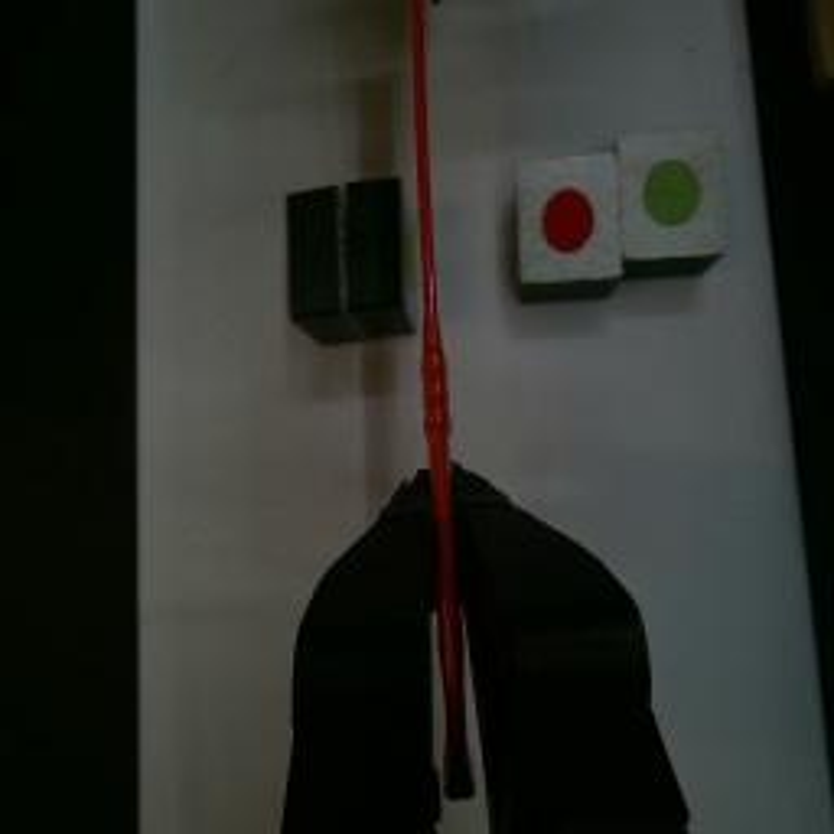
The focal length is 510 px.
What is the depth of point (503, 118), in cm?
22.6
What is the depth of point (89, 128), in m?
0.257
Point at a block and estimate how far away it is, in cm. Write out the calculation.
Position in the image: (568, 216)
Endpoints: (519, 228), (617, 228)
Apparent span = 617 − 519 = 98 px
True span ≈ 3.7 cm
Distance = focal length × true span ÷ apparent span = 510 × 3.7 ÷ 98 = 19.3 cm
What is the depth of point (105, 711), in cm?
22.8
